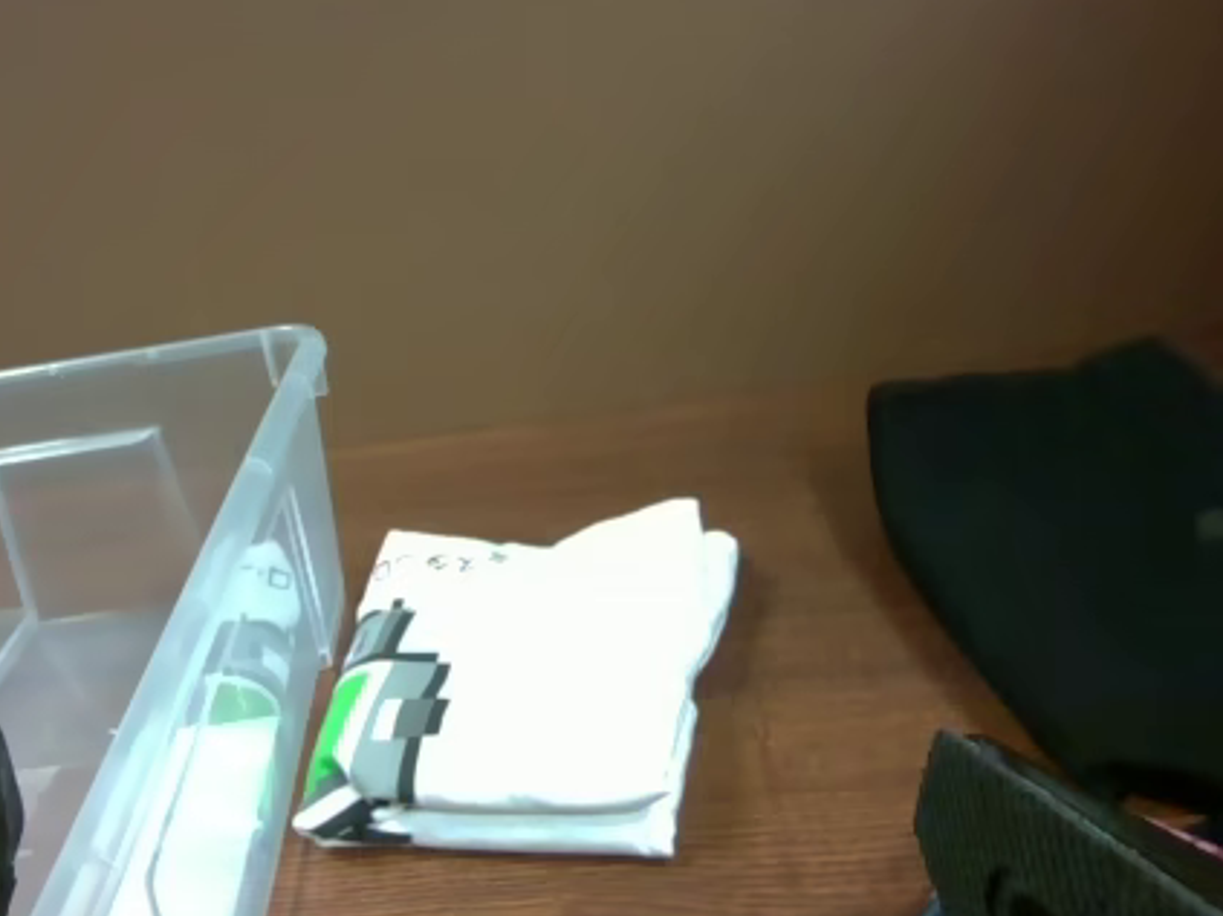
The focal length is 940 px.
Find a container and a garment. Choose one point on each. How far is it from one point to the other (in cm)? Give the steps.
Container: at (21, 547), depth ≈ 48.2 cm
Garment: at (504, 746), depth ≈ 31.8 cm
Gap across the image ≈ 25.1 cm
Depth gap = 48.2 - 31.8 = 16.4 cm
Straight-line distance = √(gap across the image² + depth gap²) = √(25.1² + 16.4²) = 30.0 cm
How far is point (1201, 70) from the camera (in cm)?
51.4
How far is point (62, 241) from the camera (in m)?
0.582
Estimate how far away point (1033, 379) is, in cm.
44.1
